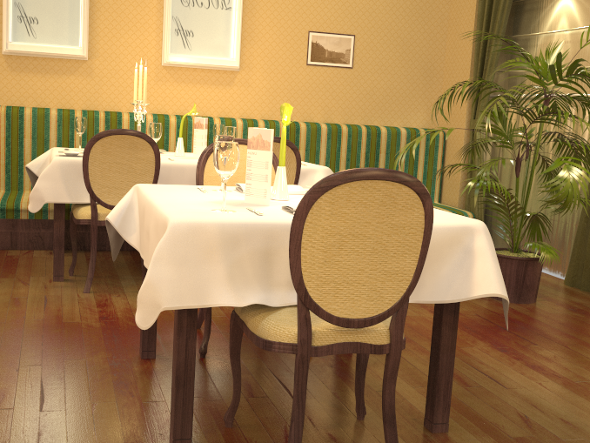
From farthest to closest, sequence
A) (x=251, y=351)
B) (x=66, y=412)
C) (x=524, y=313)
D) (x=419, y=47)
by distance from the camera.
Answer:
1. (x=419, y=47)
2. (x=524, y=313)
3. (x=251, y=351)
4. (x=66, y=412)

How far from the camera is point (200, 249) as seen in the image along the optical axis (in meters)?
2.34

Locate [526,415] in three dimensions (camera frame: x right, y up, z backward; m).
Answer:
(0.88, -0.74, -2.97)

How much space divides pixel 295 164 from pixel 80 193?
1.29m

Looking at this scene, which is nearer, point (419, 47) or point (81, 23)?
point (81, 23)

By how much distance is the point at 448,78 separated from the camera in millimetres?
7137

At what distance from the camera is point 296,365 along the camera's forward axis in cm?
227

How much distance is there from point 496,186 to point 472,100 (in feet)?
7.62

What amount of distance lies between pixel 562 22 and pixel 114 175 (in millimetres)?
3666

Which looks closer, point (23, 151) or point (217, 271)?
point (217, 271)

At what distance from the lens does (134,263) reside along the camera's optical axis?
5.33 metres

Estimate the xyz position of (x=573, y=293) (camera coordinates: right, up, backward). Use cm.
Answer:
(187, -48, -525)

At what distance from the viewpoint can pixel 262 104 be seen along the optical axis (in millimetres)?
6753

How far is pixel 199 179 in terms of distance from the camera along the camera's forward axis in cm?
372

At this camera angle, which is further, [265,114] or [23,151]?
[265,114]

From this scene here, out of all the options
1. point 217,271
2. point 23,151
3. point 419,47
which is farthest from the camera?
point 419,47

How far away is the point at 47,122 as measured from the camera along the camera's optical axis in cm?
606

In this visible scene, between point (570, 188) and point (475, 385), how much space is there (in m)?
1.79

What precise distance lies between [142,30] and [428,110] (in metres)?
2.71

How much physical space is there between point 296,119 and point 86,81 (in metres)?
1.83

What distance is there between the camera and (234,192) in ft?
10.3

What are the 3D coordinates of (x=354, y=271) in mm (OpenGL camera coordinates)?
(172, -143, -2237)

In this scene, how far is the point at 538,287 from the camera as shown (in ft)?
16.1
